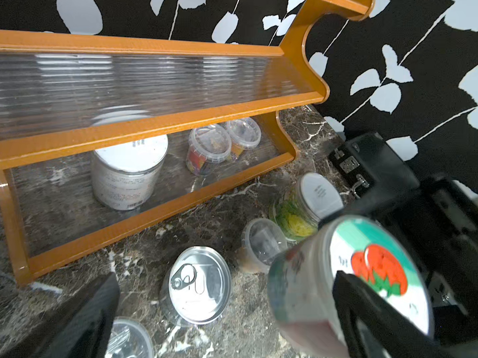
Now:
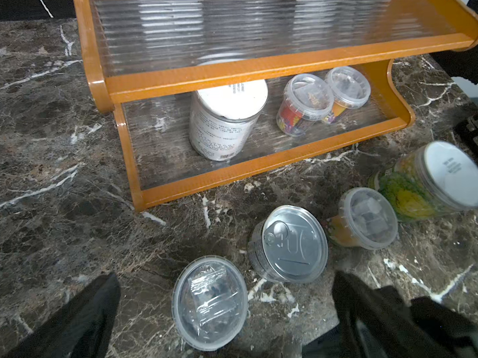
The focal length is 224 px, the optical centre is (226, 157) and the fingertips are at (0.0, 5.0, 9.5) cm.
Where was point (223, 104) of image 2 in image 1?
[122, 159]
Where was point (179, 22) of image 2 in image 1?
[70, 81]
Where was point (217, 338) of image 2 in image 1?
out of view
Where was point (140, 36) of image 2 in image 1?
[20, 96]
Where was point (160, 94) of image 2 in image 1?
[41, 160]
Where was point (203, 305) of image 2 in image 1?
out of view
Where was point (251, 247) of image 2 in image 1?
[162, 295]
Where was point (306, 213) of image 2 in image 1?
[211, 251]
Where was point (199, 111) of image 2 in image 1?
[98, 165]
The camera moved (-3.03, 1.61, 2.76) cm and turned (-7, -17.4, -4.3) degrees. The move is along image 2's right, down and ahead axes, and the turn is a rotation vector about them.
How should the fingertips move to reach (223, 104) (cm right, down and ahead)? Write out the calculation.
Same point in image 1: (122, 159)
Lens distortion: small
Corrected for the turn = (122, 159) rotated by (7, 17.4, 4.3) degrees = (197, 128)
Shift in x = 197 - 223 = -26 px
Pixels from centre = 197 - 226 = -29 px
Depth = (focal length · move right - pixels from centre · move ahead) / shift = (224 · (-3.03) - (-29) · 2.76) / (-26) = (-678.72 - (-80.04)) / (-26) = -598.68 / (-26) = 23.0 cm
Right of the camera ≈ -0.3 cm
Down from the camera ≈ -5.1 cm
From the fingertips = (right, down, depth) - fingertips = (-0.3, -5.1, 23.0) - (0.0, 5.0, 9.5) = (-0.3, -10.1, 13.5) cm
Between the fingers? no
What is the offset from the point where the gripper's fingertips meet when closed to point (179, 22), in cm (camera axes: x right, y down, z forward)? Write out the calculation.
Same point in image 1: (70, 81)
Lens distortion: small, but non-square pixels can throw off triangulation
Estimated depth ≈ 21.9 cm
Right of the camera ≈ -4.6 cm
Down from the camera ≈ -12.3 cm
From the fingertips = (right, down, depth) - fingertips = (-4.6, -12.3, 21.9) - (0.0, 5.0, 9.5) = (-4.6, -17.3, 12.4) cm
Between the fingers? no
